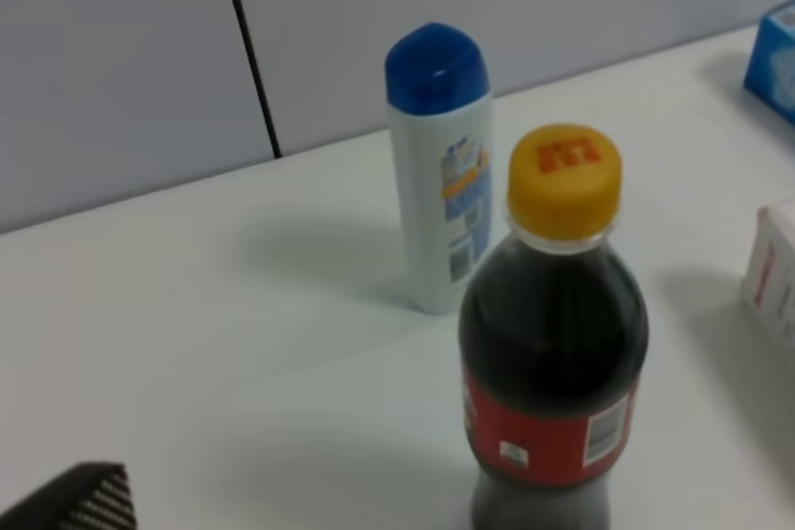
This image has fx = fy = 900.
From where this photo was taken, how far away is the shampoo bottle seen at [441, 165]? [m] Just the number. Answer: 0.393
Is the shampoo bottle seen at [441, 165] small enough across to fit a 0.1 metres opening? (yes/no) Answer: yes
